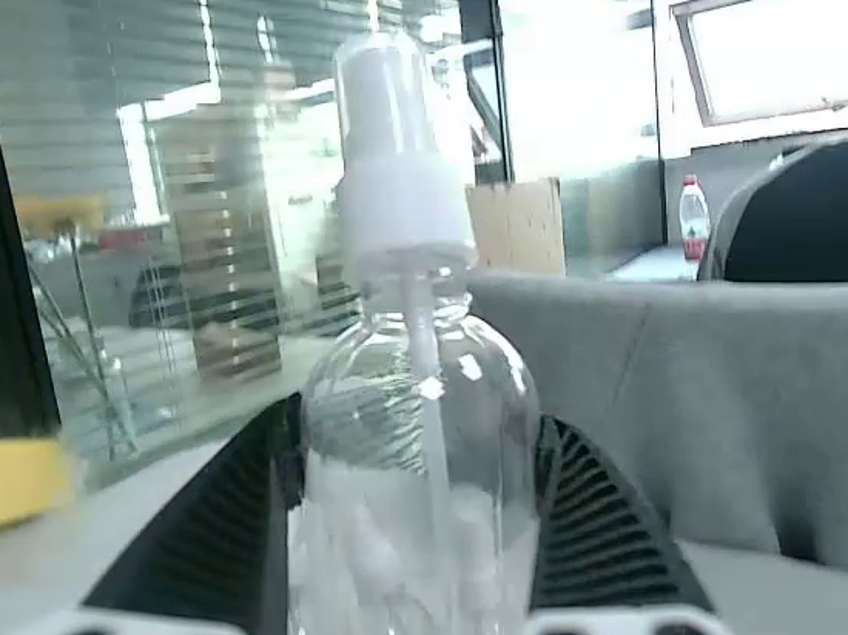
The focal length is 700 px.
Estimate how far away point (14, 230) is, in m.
0.687
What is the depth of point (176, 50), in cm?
84.5
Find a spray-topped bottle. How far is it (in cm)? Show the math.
Location: (420, 412)
Endpoints: (324, 358), (520, 359)
Size in pixels = sqrt((520 - 324)^2 + (359 - 358)^2) = 196 px
True size ≈ 3.5 cm
Distance from the camera = focal length * true size / size in pixels = 700 * 3.5 / 196 = 12.5 cm
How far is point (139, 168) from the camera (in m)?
0.811
